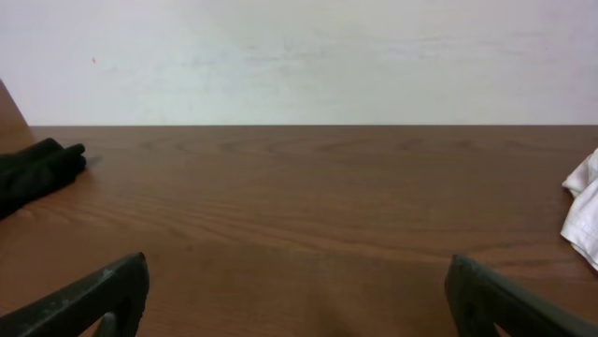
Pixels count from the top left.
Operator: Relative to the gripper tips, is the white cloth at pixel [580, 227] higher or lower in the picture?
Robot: higher
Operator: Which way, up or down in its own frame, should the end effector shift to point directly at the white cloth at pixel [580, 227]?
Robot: down
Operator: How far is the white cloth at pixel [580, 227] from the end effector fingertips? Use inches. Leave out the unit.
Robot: 13.2
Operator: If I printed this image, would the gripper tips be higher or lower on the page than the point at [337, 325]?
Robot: higher
